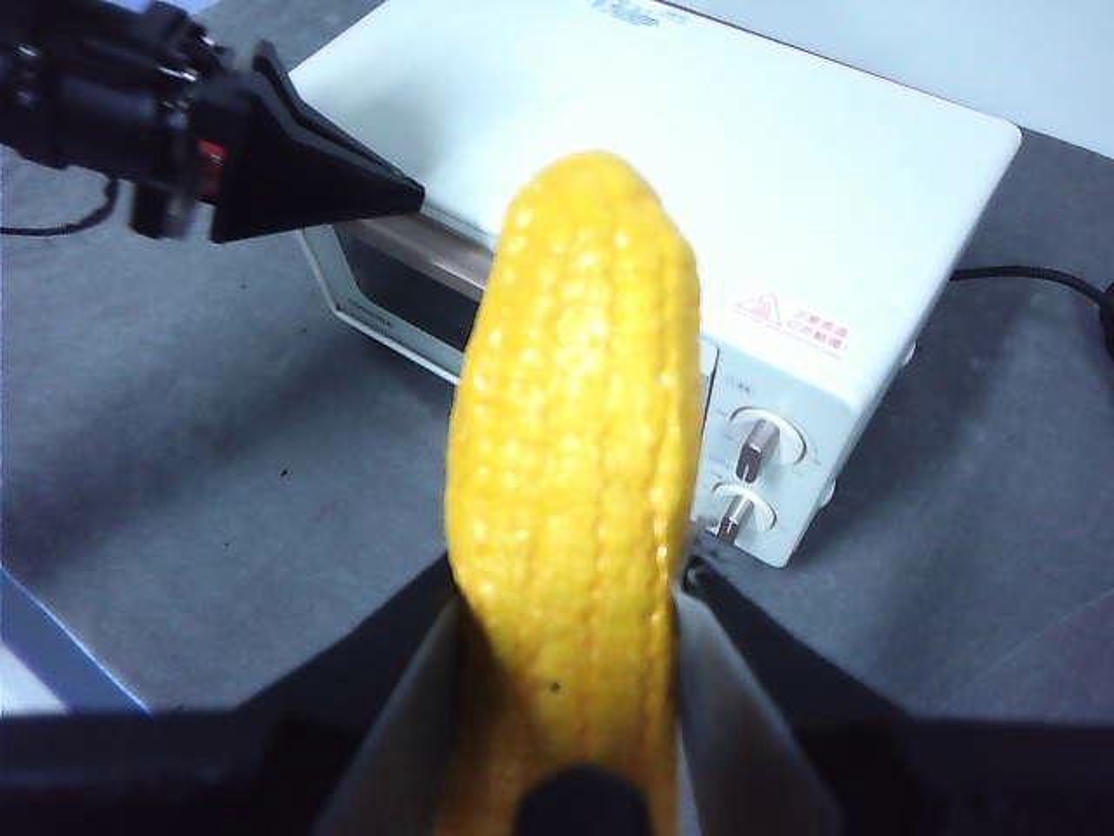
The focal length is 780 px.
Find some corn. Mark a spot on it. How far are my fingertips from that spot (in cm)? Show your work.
Where the fingertips would meet: at (570, 566), depth: about 13.4 cm
Corn: at (575, 438), depth: about 10.4 cm
Forward = object depth - fingertip depth = 10.4 - 13.4 = -3.0 cm
Right of the fingertips: about 0.1 cm
Down from the fingertips: about -2.3 cm
Distance = sqrt(forward^2 + right^2 + down^2) = sqrt((-3.0)^2 + 0.1^2 + (-2.3)^2) = 3.8 cm
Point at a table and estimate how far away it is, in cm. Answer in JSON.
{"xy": [228, 505], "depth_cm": 52.9}
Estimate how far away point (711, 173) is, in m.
0.40
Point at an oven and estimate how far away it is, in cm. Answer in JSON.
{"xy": [731, 175], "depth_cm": 39.4}
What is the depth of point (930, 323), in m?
0.60
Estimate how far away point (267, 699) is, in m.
0.08
